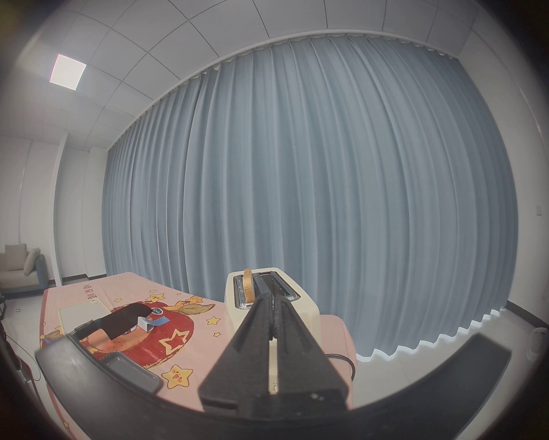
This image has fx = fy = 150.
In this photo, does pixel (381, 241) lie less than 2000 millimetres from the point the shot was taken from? yes
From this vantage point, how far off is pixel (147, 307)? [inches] 12.3 inches
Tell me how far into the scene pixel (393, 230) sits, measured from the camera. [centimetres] 73.3 centimetres
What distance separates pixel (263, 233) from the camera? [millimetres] 942 millimetres
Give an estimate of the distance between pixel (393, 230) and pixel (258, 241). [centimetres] 83.9 centimetres
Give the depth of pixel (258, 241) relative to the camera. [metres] 0.940 metres
